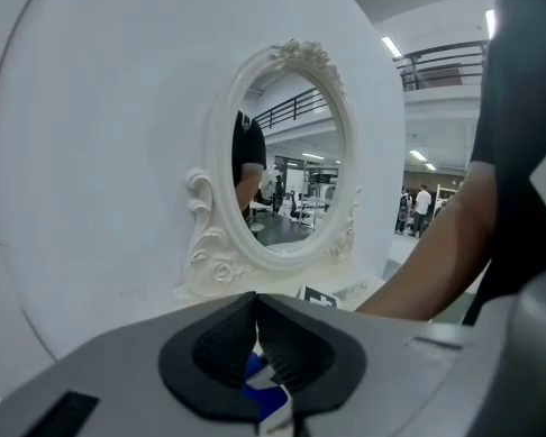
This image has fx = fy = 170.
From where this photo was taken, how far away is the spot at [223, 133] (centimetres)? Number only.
32

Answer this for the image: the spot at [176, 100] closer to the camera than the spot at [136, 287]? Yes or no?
Yes

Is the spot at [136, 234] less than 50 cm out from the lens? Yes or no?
Yes

